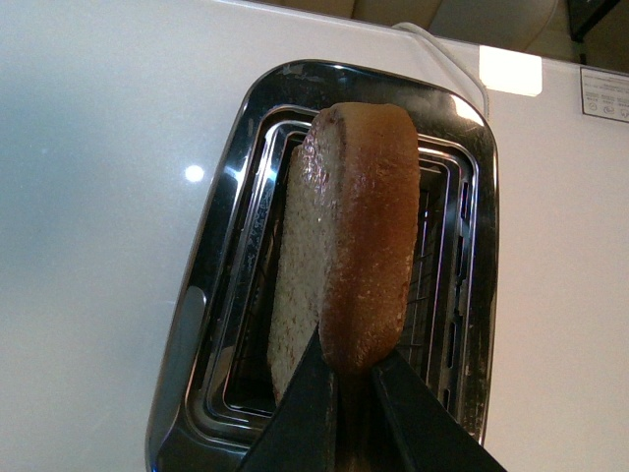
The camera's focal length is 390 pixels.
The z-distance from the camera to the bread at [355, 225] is 0.079m.
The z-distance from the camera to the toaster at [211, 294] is 0.184m.
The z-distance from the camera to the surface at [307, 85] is 0.220m.
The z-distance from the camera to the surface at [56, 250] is 0.370m.
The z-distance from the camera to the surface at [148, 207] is 0.391m.
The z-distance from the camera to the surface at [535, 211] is 0.436m.
